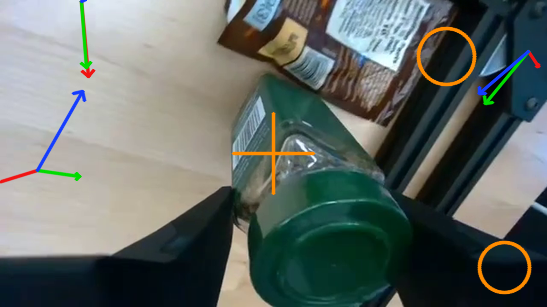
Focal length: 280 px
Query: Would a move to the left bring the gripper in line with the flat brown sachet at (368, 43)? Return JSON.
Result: {"estimate": false}
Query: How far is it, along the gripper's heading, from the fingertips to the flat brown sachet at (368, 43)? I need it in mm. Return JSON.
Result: {"estimate_mm": 70}
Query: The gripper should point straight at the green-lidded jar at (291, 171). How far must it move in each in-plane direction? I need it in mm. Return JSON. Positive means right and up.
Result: {"right_mm": -5, "up_mm": 22}
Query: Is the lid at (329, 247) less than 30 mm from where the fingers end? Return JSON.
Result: {"estimate": false}
